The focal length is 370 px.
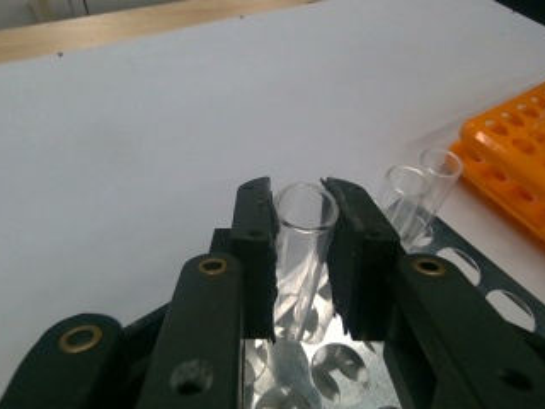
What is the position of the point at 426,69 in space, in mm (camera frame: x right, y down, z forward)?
(168, -148, 408)

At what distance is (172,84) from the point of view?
0.33m

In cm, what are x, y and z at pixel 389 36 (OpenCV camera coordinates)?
(13.9, -20.1, 44.6)

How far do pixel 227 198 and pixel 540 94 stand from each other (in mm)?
269

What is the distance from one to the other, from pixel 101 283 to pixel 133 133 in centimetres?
12.7

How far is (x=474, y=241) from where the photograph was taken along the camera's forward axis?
0.26m

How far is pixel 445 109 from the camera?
362 millimetres

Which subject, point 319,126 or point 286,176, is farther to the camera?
point 319,126

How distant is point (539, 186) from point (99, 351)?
27.1 cm

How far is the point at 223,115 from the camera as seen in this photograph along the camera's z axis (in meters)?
0.31

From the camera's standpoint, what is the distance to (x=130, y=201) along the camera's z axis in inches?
9.47

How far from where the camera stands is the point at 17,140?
0.26 metres

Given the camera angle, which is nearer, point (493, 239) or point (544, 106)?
point (493, 239)

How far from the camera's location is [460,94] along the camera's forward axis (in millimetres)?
383

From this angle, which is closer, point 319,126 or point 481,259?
point 481,259

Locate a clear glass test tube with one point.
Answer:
[304,256]

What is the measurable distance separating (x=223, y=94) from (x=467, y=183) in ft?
0.71

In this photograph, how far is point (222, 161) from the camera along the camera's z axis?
276mm
